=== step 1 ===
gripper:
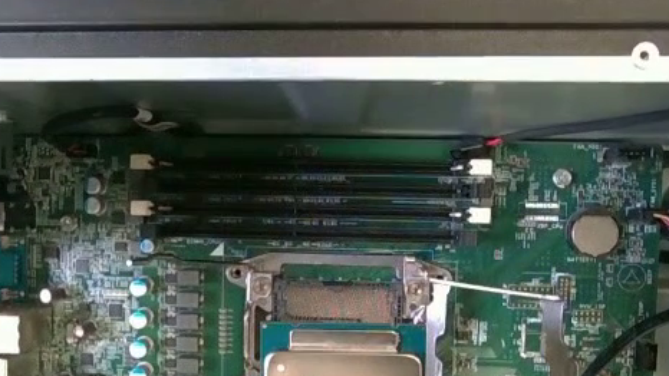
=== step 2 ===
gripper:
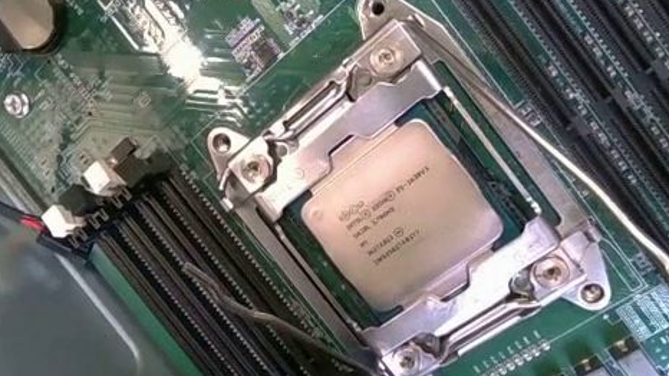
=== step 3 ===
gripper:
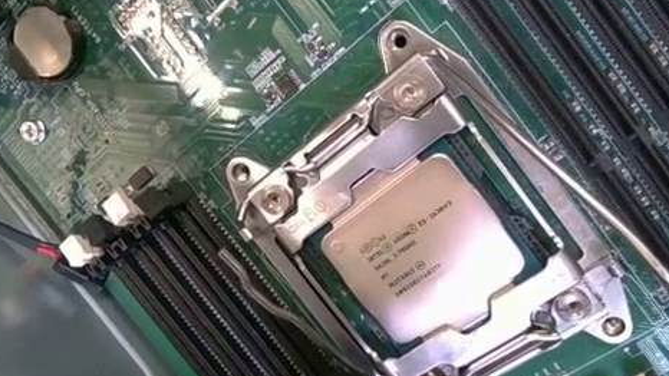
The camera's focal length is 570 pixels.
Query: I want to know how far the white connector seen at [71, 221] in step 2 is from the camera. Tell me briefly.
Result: Somewhere near 6.5 inches.
